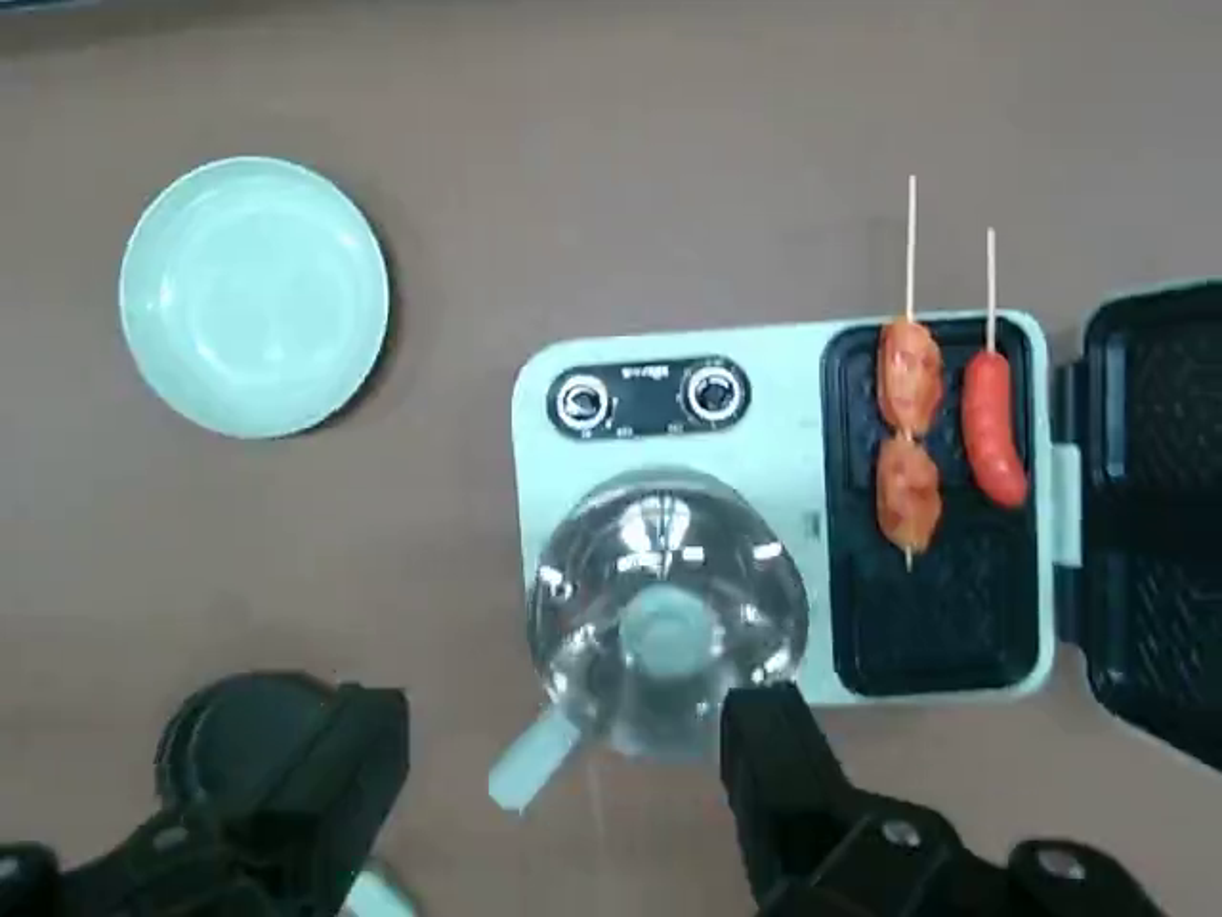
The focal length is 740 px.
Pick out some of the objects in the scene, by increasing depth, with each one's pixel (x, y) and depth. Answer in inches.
- mint green breakfast machine: [697, 522]; 16.7 in
- meat skewer: [997, 470]; 18.3 in
- meat skewer: [909, 381]; 18.3 in
- black round object: [715, 394]; 19.0 in
- black round object: [583, 405]; 19.3 in
- mint green plate: [254, 293]; 21.5 in
- black round object: [226, 740]; 22.6 in

